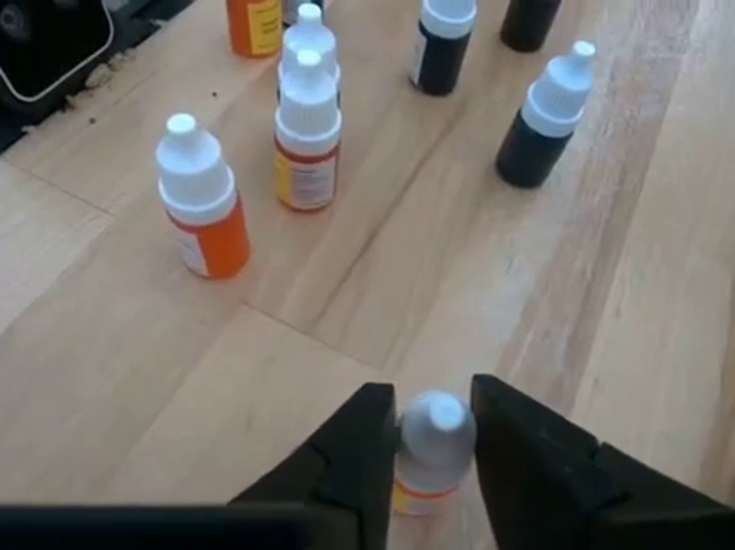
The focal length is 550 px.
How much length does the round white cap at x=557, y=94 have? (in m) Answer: Approximately 0.026 meters
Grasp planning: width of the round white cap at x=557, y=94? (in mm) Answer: Approximately 15 millimeters
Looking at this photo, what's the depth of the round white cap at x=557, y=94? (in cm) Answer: Approximately 15.6 centimeters
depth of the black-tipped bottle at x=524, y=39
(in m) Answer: Approximately 0.217 meters
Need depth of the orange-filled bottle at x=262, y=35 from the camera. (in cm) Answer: Approximately 19.2 centimeters
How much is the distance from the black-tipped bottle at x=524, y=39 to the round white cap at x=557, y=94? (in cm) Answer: Approximately 7.7 centimeters
